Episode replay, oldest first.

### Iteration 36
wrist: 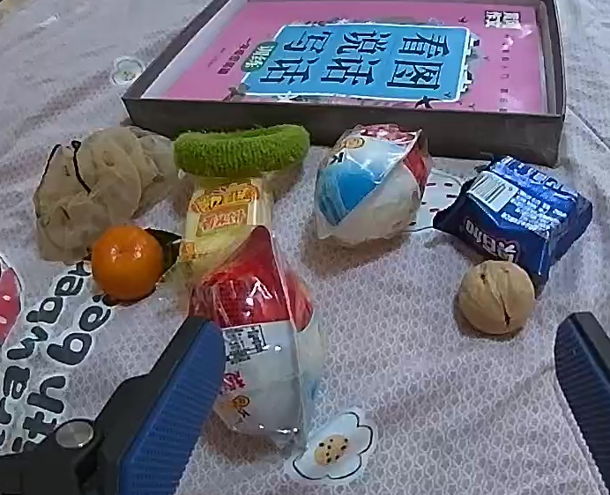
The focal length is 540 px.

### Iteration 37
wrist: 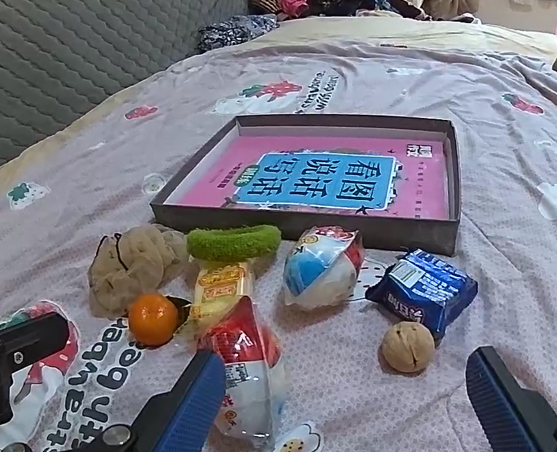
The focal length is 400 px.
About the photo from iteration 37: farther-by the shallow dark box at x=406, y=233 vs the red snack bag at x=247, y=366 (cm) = 13.2
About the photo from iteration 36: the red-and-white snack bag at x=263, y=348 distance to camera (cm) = 17.8
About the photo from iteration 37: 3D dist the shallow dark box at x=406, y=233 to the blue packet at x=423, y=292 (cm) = 7.9
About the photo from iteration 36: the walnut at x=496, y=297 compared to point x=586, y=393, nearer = point x=586, y=393
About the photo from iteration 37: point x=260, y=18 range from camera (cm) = 150.8
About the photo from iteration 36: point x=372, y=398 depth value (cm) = 20.6
